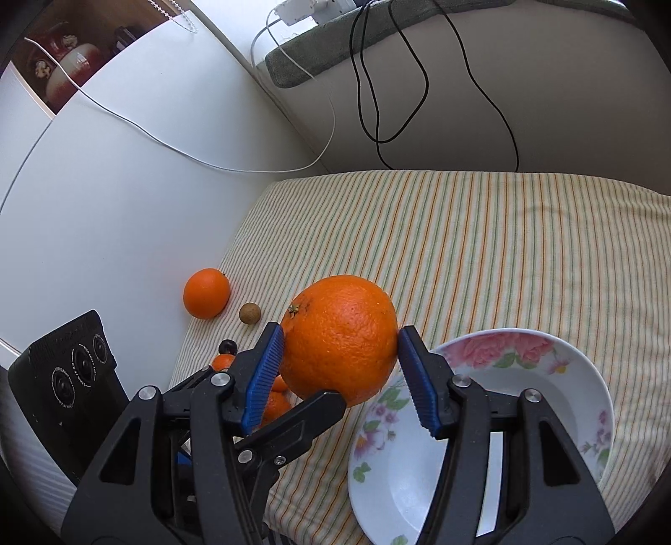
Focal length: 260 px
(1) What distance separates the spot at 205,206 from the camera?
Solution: Around 0.375 m.
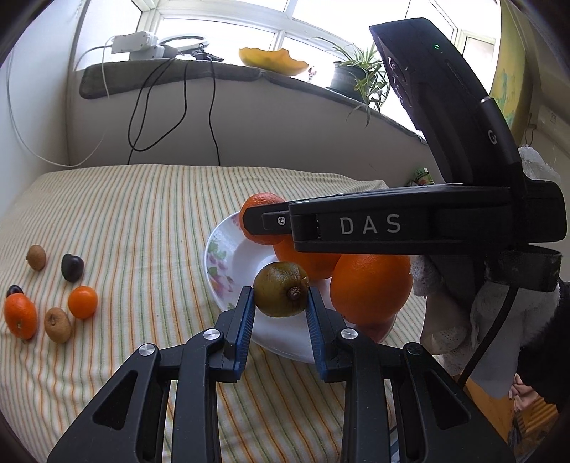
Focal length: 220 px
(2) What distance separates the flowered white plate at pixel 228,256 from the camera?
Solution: Around 0.179 m.
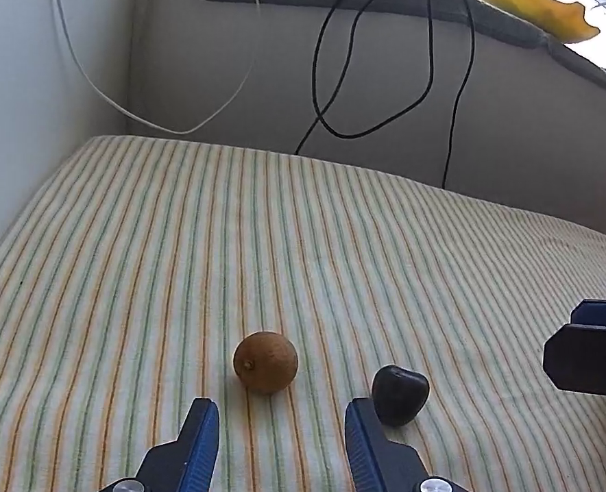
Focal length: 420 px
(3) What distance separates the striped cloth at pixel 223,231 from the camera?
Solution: Around 0.246 m.
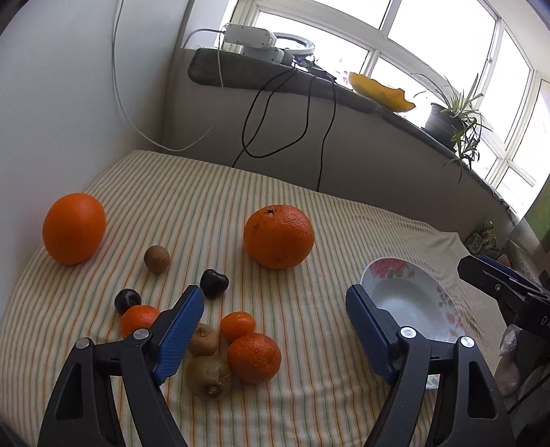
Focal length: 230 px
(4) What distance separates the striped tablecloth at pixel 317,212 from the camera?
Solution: Around 0.341 m.
